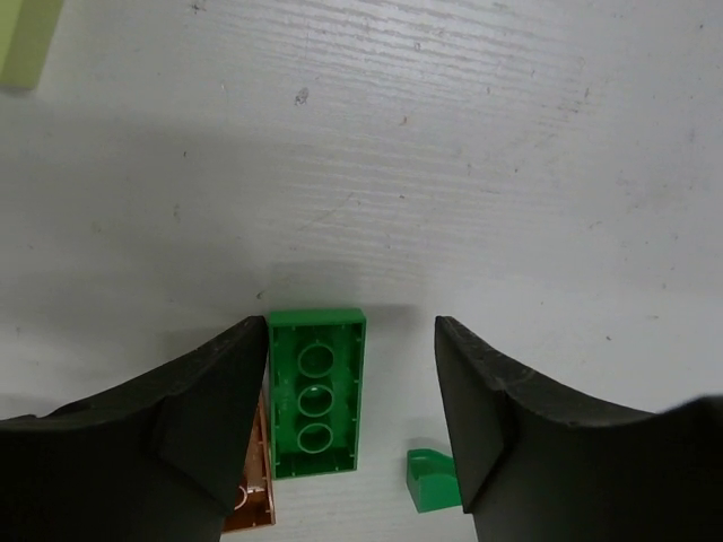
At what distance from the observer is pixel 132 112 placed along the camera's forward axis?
0.398 ft

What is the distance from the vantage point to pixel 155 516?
76 millimetres

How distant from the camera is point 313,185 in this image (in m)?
0.139

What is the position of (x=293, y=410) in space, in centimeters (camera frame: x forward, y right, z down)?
(15.4, -2.5, 4.6)

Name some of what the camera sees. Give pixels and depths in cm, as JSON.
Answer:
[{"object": "pale yellow brick", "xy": [24, 40], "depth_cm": 10.2}, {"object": "orange-brown brick", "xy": [254, 506], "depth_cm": 16.5}, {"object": "green brick", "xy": [318, 390], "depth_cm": 15.4}]

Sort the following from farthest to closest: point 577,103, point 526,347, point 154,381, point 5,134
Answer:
point 526,347, point 577,103, point 5,134, point 154,381

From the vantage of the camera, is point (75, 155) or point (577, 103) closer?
point (75, 155)

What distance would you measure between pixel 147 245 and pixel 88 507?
89mm

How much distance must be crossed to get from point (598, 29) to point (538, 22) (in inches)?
0.86

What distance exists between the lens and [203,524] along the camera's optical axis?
9.6 centimetres

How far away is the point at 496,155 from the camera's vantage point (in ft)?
0.487

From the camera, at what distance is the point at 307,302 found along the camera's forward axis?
152 millimetres

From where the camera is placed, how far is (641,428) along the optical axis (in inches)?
1.66

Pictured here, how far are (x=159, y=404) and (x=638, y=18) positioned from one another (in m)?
0.178

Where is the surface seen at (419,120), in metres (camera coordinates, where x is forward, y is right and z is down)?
(0.139, 0.017, -0.050)

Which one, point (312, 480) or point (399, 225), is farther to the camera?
point (312, 480)

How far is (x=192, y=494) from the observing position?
90 mm

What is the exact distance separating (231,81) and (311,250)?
0.055 m
